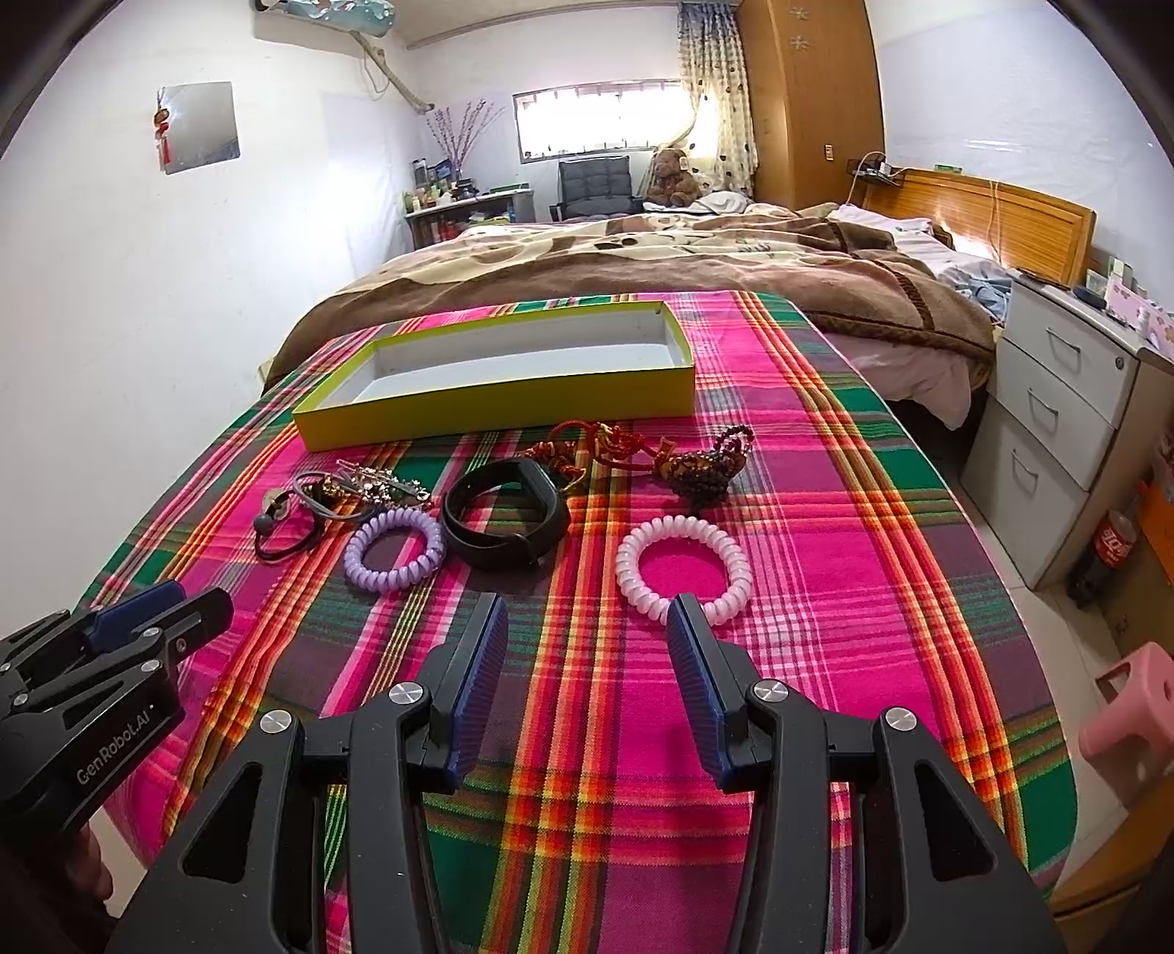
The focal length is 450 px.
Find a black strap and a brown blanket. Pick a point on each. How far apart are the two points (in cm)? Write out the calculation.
Black strap: pixel (486, 551), depth ≈ 17.9 cm
Brown blanket: pixel (841, 273), depth ≈ 80.5 cm
Offset across the image ≈ 80.7 cm
Depth offset = 80.5 - 17.9 = 62.6 cm
Straight-line distance = sqrt(offset across the image^2 + depth offset^2) = sqrt(80.7^2 + 62.6^2) = 102.1 cm
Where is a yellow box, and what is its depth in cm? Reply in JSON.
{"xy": [442, 372], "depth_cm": 37.1}
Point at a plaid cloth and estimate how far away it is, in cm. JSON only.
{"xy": [588, 833], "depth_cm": 10.1}
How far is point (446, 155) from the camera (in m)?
2.32
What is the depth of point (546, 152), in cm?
236.7
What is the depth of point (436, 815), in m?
0.11
